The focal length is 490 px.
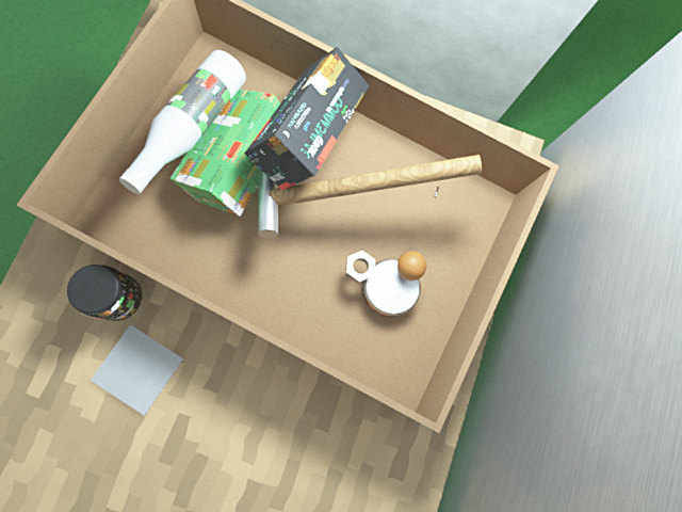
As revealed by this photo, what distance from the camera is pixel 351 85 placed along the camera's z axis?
68.9 cm

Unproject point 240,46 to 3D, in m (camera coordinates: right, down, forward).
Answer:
(-0.164, -0.342, 0.804)

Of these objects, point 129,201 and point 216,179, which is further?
point 129,201

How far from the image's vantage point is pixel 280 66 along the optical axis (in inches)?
31.49

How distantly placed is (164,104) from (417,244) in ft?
1.51

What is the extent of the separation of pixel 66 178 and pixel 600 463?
2.329 ft

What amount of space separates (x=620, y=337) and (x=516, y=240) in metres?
0.23

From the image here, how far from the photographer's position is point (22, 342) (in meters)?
0.70

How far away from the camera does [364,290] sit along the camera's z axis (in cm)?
72.1

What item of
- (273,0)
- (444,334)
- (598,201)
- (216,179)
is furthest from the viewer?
(273,0)

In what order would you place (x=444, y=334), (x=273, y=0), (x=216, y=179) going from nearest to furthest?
(x=216, y=179) < (x=444, y=334) < (x=273, y=0)

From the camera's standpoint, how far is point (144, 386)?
69.9cm

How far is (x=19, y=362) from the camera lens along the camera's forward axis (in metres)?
0.70

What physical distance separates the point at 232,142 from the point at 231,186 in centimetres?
6.1

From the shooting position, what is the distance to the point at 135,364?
0.70 m

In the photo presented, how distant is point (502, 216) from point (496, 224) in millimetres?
19

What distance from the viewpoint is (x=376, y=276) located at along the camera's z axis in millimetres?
723

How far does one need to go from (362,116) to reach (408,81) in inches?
20.85

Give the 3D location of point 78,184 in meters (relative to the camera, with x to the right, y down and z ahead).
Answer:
(-0.376, -0.103, 0.706)

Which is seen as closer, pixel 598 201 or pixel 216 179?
pixel 598 201

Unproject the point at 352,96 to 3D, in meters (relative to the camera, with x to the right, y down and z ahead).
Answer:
(0.016, -0.222, 0.687)

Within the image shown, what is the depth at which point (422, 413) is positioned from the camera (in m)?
0.68
